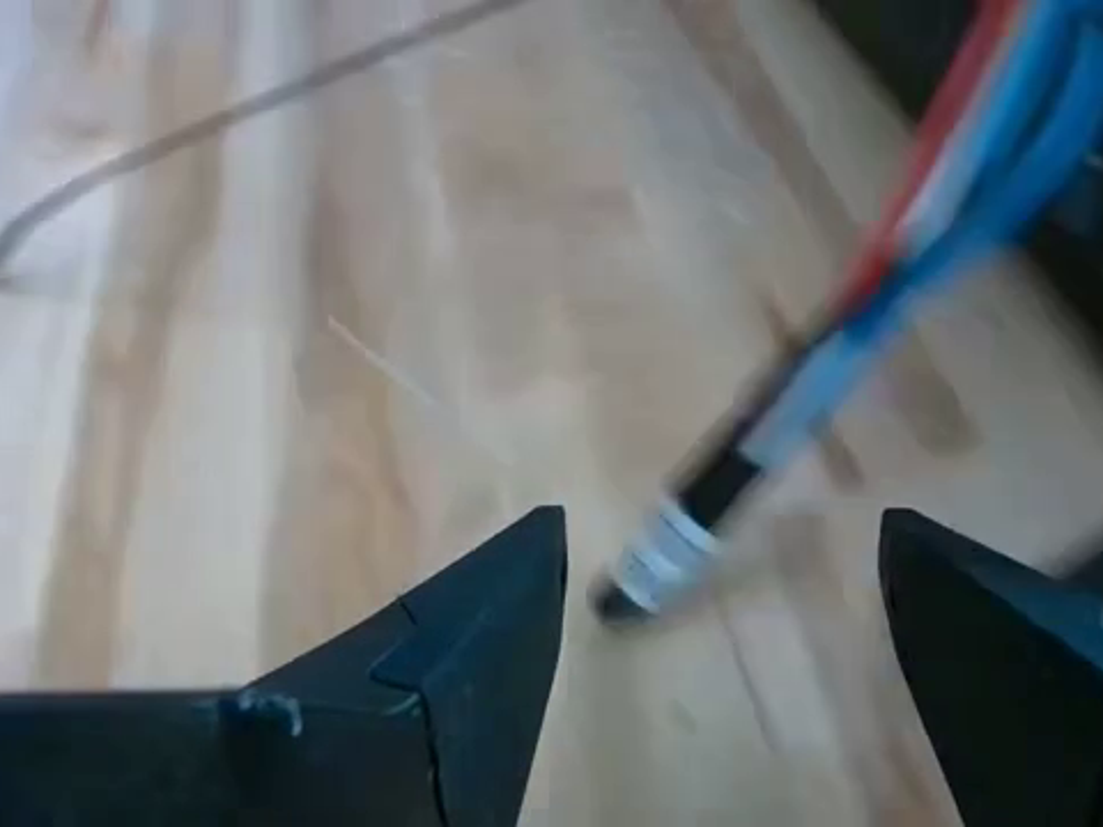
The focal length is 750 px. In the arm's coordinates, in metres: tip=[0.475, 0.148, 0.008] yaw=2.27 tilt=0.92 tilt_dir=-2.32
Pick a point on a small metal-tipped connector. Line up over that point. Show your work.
Small metal-tipped connector: pixel (665, 552)
Spot straight below the gripper: (739, 582)
Error right in the image ≈ -0.011 m
Error up in the image ≈ 0.003 m
Image right, in the arm's axes = (cos(yaw), sin(yaw)) = (cos(2.27), sin(2.27)) = (-0.644, 0.765)
Image up, in the arm's axes = (-sin(yaw), cos(yaw)) = (-0.765, -0.644)
Move = error right × image right + error up × image up = -0.011 × (-0.644, 0.765) + 0.003 × (-0.765, -0.644) = (0.005, -0.010) m
New position = tip + move = (0.475, 0.148) + (0.005, -0.010) = (0.480, 0.138) m
Length of the move = √(0.005² + (-0.010)²) = 0.011 m
Lined up before the move (within 0.02 m)? 0.011 < 0.02, so yes
